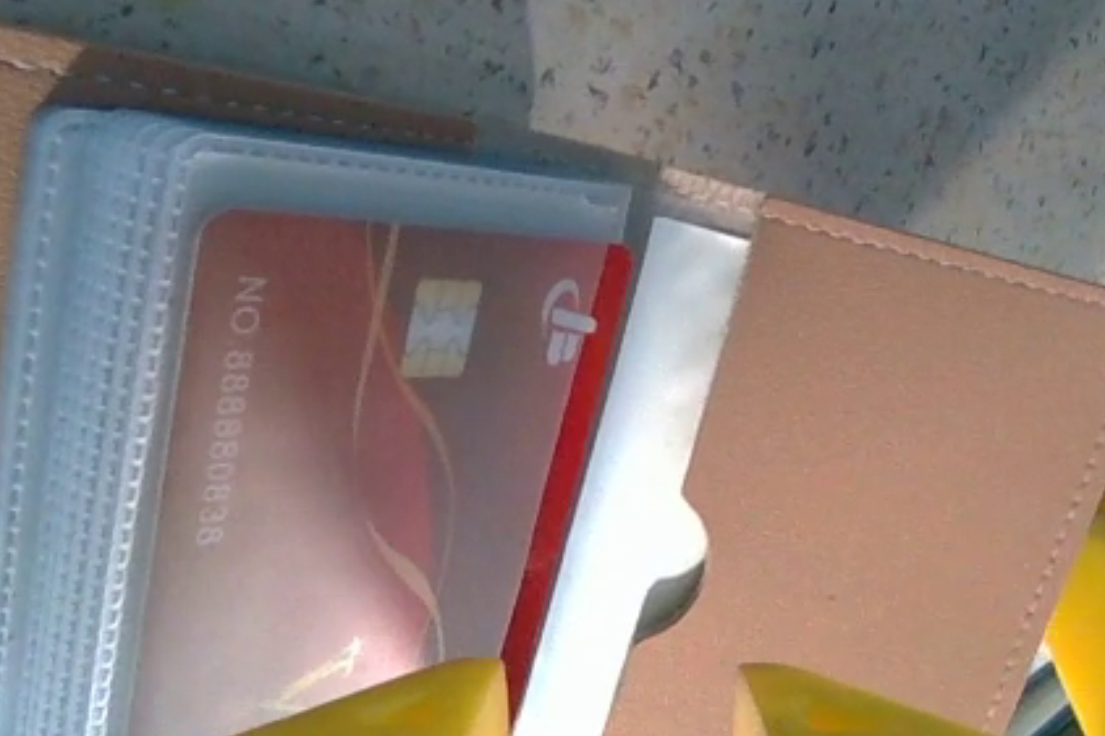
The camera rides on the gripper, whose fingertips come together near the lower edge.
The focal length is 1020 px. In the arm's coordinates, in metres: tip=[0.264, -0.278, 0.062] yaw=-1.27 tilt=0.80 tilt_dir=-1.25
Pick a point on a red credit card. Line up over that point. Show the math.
Red credit card: at (375, 370)
Where the gripper would land: (416, 561)
Offset right in the picture ≈ -0.003 m
Offset up in the picture ≈ 0.025 m
Picture right, in the arm's axes = (cos(yaw), sin(yaw)) = (cos(-1.27), sin(-1.27)) = (0.296, -0.955)
Picture up, in the arm's axes = (-sin(yaw), cos(yaw)) = (0.955, 0.296)
Move = offset right × picture right + offset up × picture up = -0.003 × (0.296, -0.955) + 0.025 × (0.955, 0.296) = (0.023, 0.010) m
New position = tip + move = (0.264, -0.278) + (0.023, 0.010) = (0.287, -0.268) m
Length of the move = √(0.023² + 0.010²) = 0.025 m
Lined up already (within 0.02 m)? 0.025 ≥ 0.02, so no
